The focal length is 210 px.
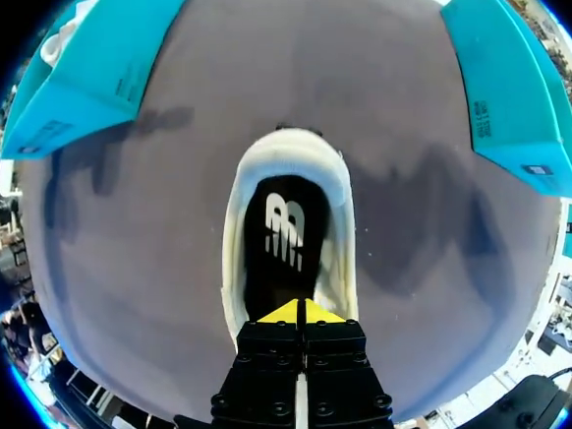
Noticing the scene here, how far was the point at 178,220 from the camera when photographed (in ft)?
0.62

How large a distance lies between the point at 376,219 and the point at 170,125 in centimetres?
23.2

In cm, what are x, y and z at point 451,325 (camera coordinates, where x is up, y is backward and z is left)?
(-17.3, -21.2, -25.8)

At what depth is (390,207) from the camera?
18.8cm

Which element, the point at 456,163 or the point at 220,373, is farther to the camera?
the point at 220,373

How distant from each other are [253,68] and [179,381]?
0.44 m

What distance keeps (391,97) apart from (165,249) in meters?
0.29

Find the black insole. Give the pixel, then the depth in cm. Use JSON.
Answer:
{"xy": [281, 229], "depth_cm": 15.1}

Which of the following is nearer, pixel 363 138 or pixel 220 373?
pixel 363 138

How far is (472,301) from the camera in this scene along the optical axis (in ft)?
0.68

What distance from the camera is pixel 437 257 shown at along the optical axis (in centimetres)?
19.6

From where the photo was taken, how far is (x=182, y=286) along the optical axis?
0.20 metres

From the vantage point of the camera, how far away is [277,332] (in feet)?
0.25

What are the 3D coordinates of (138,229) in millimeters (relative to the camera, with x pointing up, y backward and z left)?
(-15, -190, 168)

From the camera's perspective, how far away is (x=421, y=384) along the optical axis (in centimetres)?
23.2

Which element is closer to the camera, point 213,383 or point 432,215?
point 432,215

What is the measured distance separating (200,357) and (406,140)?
0.36 m

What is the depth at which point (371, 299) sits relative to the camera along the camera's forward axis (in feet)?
0.66
